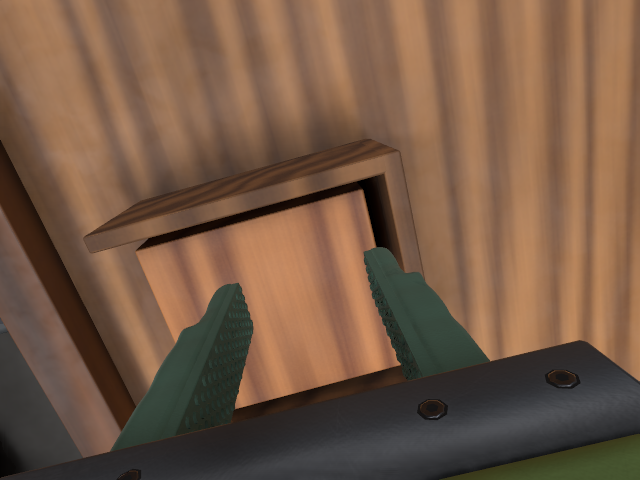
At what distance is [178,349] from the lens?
0.131 meters

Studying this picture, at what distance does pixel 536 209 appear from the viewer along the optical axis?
0.408 metres

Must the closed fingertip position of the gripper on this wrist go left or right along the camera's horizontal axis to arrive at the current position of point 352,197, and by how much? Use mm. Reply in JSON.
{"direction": "right", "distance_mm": 29}

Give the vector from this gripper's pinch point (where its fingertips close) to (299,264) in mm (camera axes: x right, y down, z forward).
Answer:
(-10, -4, 123)

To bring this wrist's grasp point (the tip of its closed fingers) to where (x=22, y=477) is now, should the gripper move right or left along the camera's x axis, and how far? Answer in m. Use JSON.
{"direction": "left", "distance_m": 0.048}

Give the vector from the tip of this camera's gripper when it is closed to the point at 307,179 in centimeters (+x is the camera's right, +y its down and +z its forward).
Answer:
(-0.3, -6.3, 8.8)

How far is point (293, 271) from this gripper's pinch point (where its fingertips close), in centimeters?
12.5

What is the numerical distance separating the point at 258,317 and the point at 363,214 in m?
0.114

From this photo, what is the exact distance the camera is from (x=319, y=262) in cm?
30.8

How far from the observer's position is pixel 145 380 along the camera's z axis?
0.438m

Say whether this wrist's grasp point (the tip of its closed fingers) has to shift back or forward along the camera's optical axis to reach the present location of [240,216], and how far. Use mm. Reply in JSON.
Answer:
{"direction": "forward", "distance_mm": 125}

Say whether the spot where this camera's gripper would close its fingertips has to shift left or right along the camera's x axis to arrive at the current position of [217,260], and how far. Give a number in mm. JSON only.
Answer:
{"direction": "left", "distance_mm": 70}

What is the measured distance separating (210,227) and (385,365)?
0.182 m

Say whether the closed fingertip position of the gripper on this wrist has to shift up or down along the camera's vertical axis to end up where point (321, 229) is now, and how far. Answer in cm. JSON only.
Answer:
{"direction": "up", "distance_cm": 3.1}

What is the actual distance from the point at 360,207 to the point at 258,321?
0.392ft

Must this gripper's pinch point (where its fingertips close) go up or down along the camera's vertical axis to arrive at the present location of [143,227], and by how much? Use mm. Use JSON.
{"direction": "up", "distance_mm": 31}

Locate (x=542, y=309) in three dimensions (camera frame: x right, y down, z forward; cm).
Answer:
(24.4, 7.6, 44.6)

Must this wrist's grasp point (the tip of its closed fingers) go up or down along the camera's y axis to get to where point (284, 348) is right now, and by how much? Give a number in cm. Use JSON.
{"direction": "down", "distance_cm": 6.5}

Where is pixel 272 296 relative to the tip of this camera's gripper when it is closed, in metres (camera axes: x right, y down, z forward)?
(-0.031, 0.021, 0.129)

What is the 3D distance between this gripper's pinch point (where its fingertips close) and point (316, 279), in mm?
128
